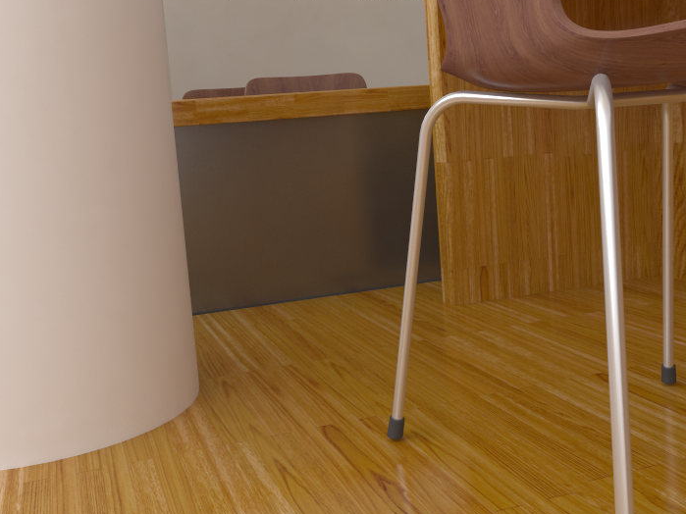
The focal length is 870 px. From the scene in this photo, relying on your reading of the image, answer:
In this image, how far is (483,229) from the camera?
1587mm

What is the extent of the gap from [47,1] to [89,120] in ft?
0.43

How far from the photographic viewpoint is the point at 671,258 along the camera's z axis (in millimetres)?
1005

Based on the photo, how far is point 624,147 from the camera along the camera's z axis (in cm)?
166

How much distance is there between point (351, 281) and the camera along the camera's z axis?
5.86ft

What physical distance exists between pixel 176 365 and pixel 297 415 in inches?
6.6

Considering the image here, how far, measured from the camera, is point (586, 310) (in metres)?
1.48

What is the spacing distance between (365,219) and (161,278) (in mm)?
768

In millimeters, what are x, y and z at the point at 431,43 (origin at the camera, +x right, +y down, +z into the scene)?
(158, -381, 1540)

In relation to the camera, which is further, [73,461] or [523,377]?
[523,377]

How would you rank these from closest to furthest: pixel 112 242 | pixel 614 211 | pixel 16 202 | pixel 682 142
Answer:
pixel 614 211 < pixel 16 202 < pixel 112 242 < pixel 682 142

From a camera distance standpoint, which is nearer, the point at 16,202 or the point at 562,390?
the point at 16,202

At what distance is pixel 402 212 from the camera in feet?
5.92

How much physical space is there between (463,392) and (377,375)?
147mm

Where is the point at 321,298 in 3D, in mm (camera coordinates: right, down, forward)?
(-43, 83, 1745)

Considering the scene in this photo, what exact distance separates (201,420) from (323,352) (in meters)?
0.31

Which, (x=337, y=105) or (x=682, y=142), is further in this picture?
(x=337, y=105)

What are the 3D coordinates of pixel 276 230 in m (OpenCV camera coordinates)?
(-0.13, -0.05, 1.72)

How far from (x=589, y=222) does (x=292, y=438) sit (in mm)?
896

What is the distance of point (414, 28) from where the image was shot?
43.5 feet

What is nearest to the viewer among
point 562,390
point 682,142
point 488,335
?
point 562,390

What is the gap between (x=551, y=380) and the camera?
3.68 feet

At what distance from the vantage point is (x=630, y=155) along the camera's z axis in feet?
5.48
